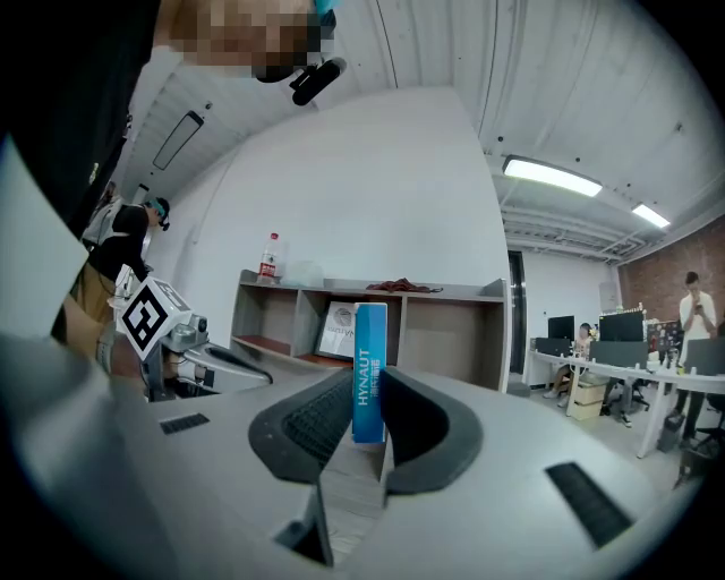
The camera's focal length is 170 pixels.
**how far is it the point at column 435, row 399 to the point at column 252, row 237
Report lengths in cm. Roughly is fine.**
I get 103 cm.

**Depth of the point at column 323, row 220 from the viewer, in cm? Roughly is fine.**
Roughly 70 cm from the viewpoint.

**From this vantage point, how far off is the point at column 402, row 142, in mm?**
It's roughly 708 mm from the lens.

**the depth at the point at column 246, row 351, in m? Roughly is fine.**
0.61 m, roughly.

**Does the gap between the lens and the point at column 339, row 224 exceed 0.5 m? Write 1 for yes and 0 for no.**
1

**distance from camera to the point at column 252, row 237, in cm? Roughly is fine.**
The point at column 252, row 237 sits about 81 cm away.

